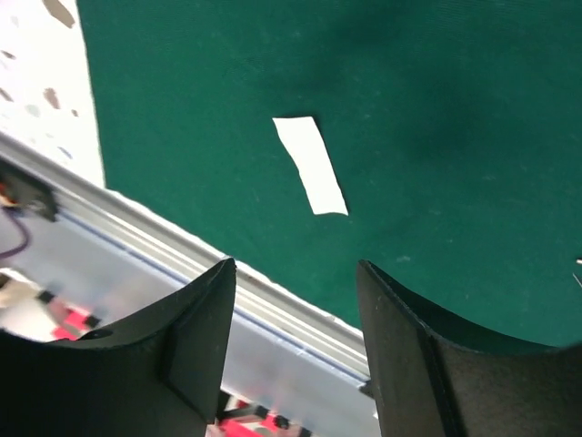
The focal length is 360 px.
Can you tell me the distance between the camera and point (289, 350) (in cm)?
45.2

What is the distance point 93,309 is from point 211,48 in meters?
0.71

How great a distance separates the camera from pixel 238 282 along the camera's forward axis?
0.37 m

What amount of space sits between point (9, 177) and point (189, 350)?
0.40 meters

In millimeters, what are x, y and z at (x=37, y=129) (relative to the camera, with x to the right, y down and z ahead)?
(-215, -78, 292)

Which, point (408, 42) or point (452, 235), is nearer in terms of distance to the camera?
point (408, 42)

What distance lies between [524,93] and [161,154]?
213 mm

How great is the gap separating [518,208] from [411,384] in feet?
0.42

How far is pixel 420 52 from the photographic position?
5.33 inches

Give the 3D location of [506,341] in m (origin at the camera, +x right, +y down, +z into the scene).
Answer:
(0.041, 0.023, 0.070)

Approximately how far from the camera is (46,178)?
0.35 metres

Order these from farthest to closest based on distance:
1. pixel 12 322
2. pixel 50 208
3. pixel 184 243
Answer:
pixel 12 322
pixel 50 208
pixel 184 243

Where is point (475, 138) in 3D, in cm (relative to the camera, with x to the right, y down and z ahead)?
(7.6, -3.7, 15.3)

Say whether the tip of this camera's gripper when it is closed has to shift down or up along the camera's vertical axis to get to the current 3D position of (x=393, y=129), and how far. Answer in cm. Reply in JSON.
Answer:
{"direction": "up", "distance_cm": 6.1}

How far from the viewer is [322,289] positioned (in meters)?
0.30

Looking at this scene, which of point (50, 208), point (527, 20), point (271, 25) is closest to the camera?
point (527, 20)

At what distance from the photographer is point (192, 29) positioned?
0.17m

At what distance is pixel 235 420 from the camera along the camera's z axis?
0.99 m

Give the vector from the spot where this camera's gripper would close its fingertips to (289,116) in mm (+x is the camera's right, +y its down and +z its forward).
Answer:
(-3, -73, 32)

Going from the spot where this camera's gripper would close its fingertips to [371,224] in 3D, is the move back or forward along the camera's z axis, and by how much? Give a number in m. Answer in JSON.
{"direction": "forward", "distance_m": 0.069}

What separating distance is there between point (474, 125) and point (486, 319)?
6.09 inches

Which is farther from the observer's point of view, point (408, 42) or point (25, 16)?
point (25, 16)

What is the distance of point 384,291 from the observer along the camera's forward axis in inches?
4.21

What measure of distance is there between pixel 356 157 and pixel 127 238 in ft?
0.99

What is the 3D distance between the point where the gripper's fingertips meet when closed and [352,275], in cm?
12.6

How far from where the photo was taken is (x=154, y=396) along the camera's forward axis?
6.7 cm

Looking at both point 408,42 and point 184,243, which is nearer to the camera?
point 408,42
